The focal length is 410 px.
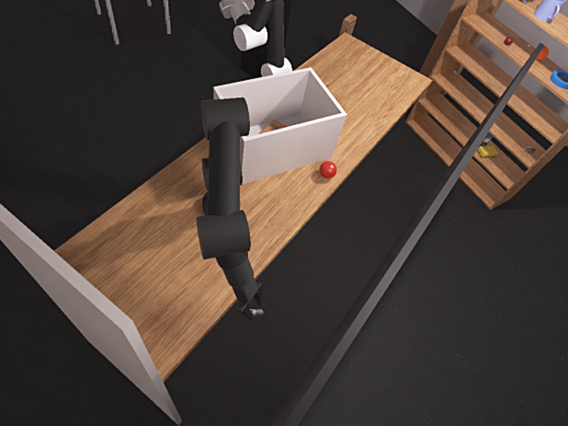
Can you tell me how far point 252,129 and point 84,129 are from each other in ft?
4.363

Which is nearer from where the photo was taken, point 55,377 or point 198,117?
point 55,377

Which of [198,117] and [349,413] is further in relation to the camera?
[198,117]

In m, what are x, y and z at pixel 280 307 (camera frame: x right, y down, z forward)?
(-0.015, 0.454, 1.950)

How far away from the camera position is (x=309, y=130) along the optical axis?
1.357 metres

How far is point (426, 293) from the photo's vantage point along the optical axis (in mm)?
2106

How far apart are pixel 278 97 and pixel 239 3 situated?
34.8 cm

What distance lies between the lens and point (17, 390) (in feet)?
5.273

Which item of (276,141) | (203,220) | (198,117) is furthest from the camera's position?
(198,117)

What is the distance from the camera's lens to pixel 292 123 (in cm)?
163.5

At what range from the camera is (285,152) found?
139.6cm

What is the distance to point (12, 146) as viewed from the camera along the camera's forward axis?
2249mm

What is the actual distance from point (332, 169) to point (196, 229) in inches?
20.60

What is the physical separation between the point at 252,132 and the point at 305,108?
9.17 inches

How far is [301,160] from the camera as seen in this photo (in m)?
1.485

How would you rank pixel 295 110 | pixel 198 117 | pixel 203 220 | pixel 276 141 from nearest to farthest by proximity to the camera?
pixel 203 220 → pixel 276 141 → pixel 295 110 → pixel 198 117

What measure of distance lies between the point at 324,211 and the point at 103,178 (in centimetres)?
123.2

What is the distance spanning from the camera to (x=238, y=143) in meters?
0.974

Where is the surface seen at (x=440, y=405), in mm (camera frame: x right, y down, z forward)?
(698, 855, 1802)

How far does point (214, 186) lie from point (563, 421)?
197.8cm

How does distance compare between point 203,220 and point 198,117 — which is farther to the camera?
point 198,117

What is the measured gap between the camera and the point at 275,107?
1566 mm

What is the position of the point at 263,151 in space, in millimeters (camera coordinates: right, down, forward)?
(-68, -202, 1335)
